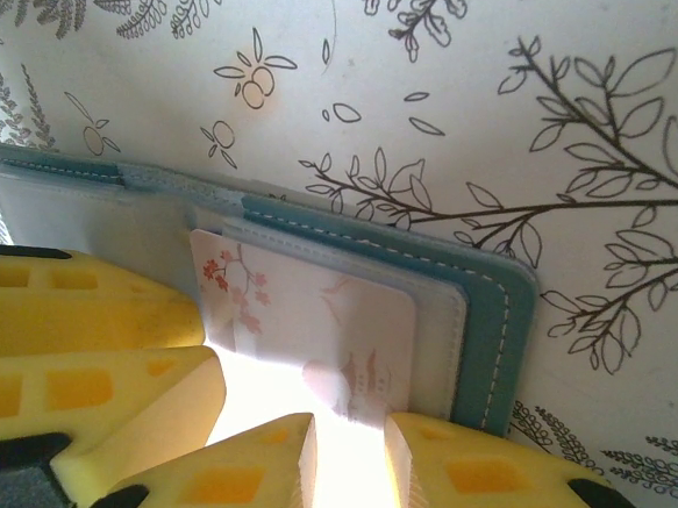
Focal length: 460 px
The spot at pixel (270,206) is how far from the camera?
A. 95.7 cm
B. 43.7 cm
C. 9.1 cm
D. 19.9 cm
C.

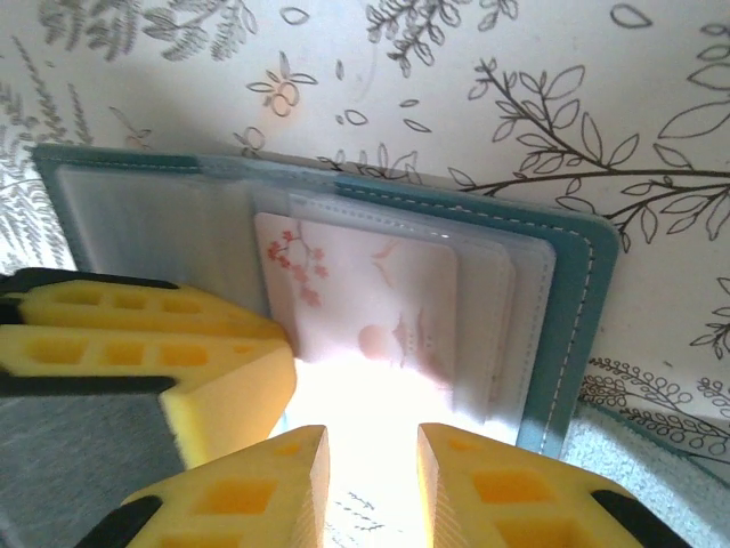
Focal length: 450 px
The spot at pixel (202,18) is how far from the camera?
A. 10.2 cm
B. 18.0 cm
A.

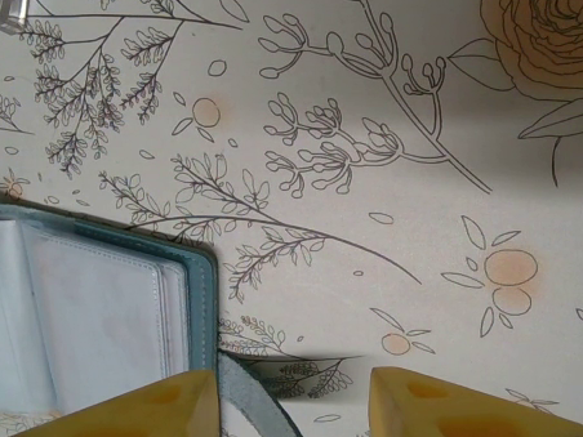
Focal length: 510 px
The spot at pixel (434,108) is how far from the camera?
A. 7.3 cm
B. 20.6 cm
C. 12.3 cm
C.

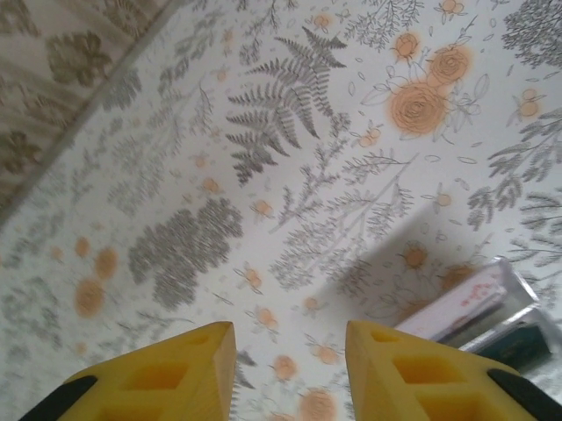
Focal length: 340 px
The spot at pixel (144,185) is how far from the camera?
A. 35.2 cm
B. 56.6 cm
A.

